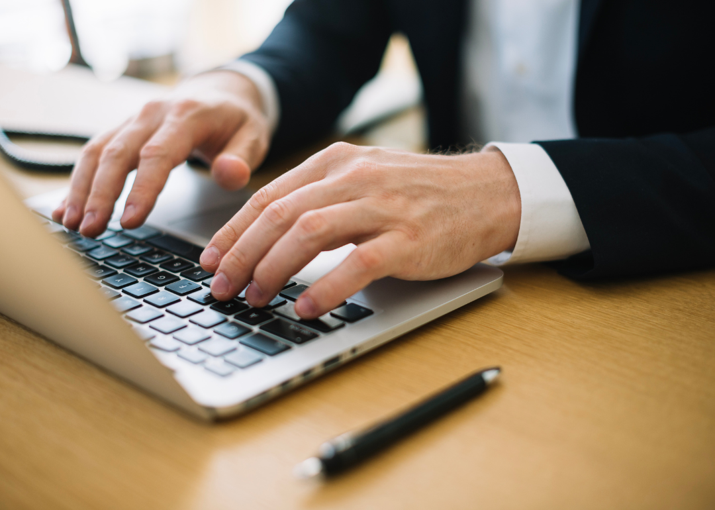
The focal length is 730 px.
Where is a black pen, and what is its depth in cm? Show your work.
Position in the image: (392, 428)
Opposite edges: (296, 475), (500, 369)
Apparent span = sqrt((500 - 296)^2 + (475 - 369)^2) = 230 px
Actual span ≈ 10.7 cm
Depth = focal length * actual span / apparent span = 730 * 10.7 / 230 = 34.0 cm
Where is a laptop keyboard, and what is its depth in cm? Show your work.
Position in the image: (188, 302)
Opposite edges: (47, 224), (328, 333)
Apparent span = sqrt((328 - 47)^2 + (333 - 224)^2) = 301 px
Actual span ≈ 17.7 cm
Depth = focal length * actual span / apparent span = 730 * 17.7 / 301 = 42.9 cm
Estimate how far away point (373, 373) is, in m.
0.40
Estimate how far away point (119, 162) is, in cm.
56.8
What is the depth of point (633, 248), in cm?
48.2
